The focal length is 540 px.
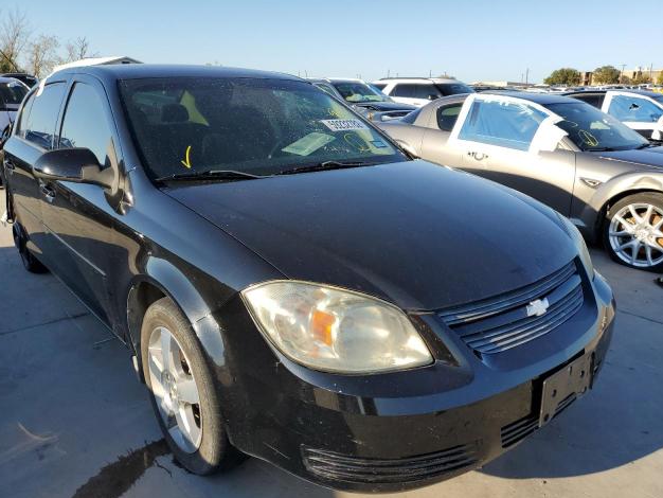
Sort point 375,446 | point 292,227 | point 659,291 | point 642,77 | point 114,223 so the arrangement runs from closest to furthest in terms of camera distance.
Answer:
point 375,446
point 292,227
point 114,223
point 659,291
point 642,77

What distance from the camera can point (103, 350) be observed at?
3116 mm

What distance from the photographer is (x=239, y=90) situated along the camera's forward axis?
2.89 m

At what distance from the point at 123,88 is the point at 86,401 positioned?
1.54 meters

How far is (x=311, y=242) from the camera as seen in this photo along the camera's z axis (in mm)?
1836

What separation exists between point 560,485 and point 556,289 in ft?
2.62

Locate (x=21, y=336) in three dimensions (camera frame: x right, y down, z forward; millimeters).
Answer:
(-1914, 540, 3304)

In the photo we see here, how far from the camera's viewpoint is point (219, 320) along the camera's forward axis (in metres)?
1.74

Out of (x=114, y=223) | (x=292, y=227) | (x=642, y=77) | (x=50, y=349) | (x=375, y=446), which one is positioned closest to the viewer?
(x=375, y=446)

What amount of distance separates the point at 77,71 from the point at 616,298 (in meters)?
3.90

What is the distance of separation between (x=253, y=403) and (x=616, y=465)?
1599mm

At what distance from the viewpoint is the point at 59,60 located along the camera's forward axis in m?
26.1

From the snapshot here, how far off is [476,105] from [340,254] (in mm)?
4610

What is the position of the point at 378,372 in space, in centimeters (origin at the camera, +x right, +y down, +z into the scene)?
(14, 36, 158)

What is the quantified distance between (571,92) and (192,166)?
9245 millimetres

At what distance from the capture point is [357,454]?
158 cm

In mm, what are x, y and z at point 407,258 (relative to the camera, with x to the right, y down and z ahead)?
(257, 31, 1818)

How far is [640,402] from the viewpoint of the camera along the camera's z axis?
2671 mm

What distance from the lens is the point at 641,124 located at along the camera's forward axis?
837cm

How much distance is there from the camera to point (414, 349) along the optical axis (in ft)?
5.29

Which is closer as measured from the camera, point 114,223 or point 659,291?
point 114,223

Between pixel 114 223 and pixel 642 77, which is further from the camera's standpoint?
pixel 642 77

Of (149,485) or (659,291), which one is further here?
(659,291)
